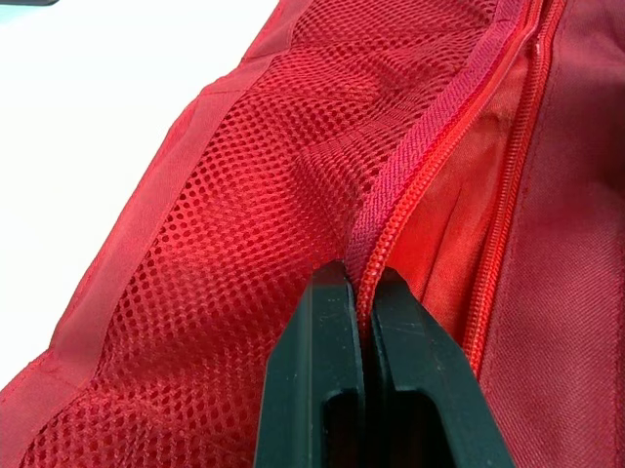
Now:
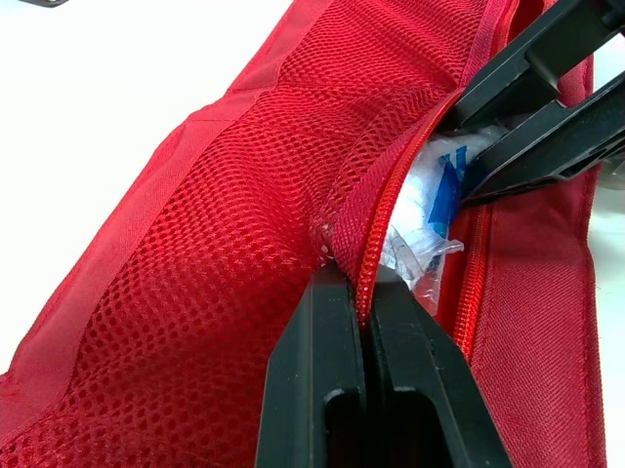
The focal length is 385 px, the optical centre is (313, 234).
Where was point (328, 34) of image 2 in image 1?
out of view
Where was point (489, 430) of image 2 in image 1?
on the gripper
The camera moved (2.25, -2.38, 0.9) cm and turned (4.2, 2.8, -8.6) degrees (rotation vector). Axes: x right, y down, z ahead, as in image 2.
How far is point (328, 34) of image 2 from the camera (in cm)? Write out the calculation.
In image 1: out of view, so can't triangulate
Estimated depth ~ 16.4 cm
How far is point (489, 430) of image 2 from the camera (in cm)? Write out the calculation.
In image 1: it moves with the camera, so can't triangulate
Estimated depth ~ 5.2 cm
